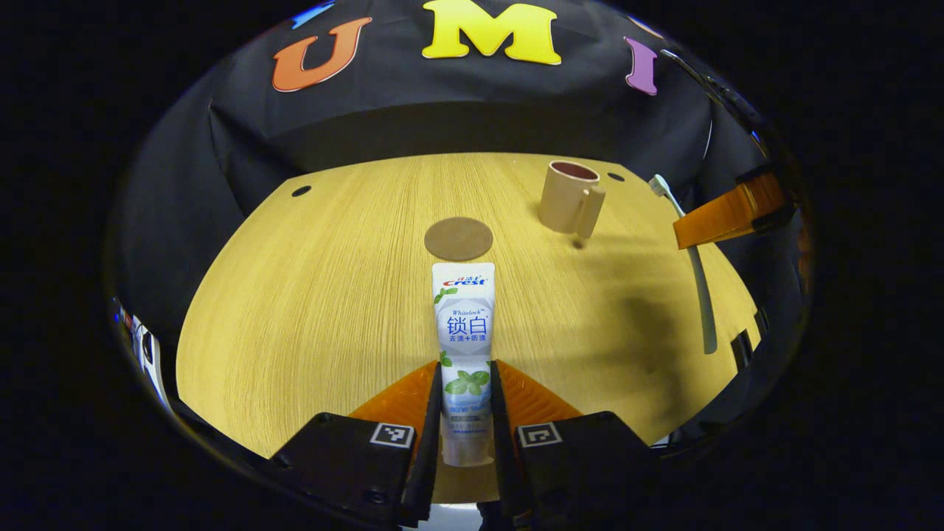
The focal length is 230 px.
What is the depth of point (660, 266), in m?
0.256
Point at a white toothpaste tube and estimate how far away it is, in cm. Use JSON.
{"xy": [463, 317], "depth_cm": 12.3}
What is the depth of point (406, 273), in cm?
24.1
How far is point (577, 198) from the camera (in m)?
0.254
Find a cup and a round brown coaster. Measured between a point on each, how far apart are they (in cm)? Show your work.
Cup: at (564, 196), depth ≈ 26.2 cm
Round brown coaster: at (458, 238), depth ≈ 28.1 cm
Gap across the image ≈ 14.5 cm
Depth gap = 28.1 − 26.2 = 1.9 cm
Straight-line distance = √(gap across the image² + depth gap²) = √(14.5² + 1.9²) = 14.6 cm
